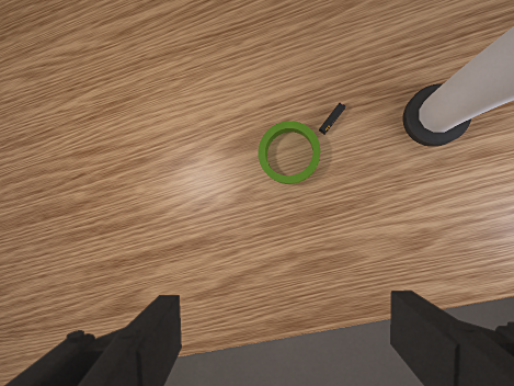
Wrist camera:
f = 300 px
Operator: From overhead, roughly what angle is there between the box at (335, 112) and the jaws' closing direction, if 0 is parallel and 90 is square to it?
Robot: 51°.
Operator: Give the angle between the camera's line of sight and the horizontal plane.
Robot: 79°.
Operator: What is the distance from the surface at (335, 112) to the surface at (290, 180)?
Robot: 12.8 cm.
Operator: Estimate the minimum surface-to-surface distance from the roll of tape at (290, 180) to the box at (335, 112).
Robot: 1.1 cm.
